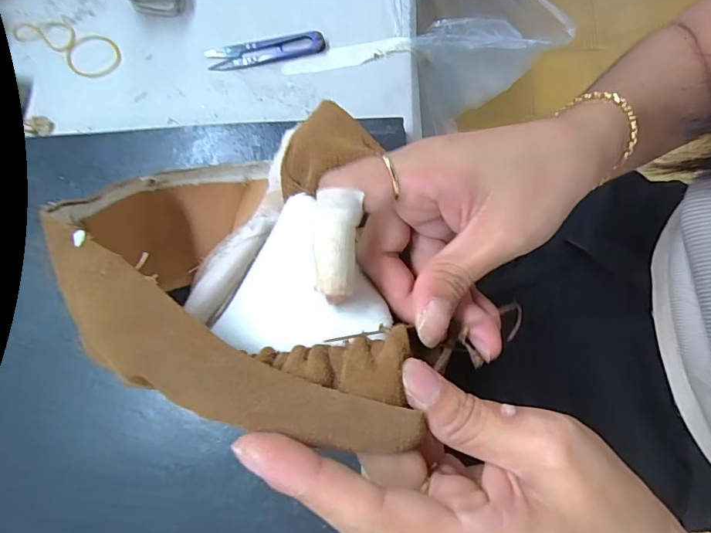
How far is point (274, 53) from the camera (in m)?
0.391
